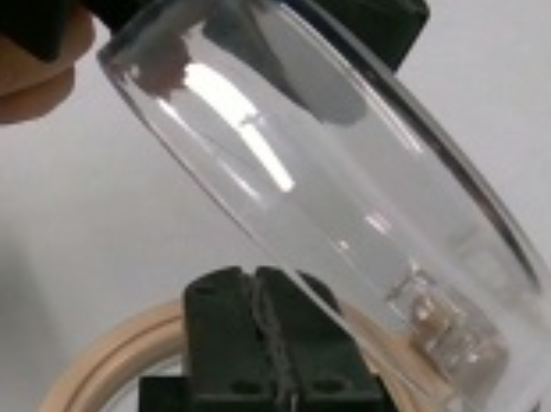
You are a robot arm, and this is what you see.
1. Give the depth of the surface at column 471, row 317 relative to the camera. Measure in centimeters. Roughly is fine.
11 centimetres.
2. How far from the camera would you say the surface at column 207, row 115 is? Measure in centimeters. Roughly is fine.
11 centimetres.
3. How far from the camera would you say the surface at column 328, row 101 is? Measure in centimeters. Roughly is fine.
11 centimetres.
